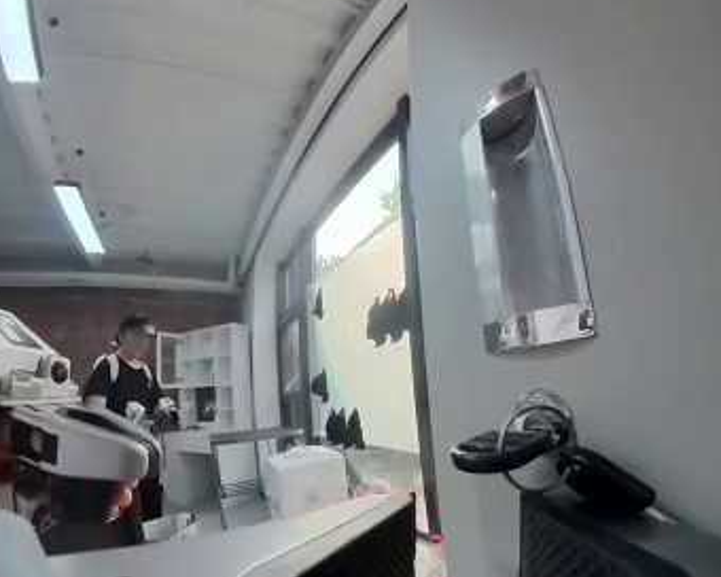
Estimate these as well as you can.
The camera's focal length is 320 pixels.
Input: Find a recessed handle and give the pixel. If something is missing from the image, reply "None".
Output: (529, 219)
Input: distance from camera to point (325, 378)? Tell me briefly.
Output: Seen from the camera, point (325, 378) lies at a depth of 2.42 meters.
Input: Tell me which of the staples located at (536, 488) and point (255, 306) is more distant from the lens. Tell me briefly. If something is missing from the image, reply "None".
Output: None
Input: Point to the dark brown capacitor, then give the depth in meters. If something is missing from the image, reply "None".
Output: None
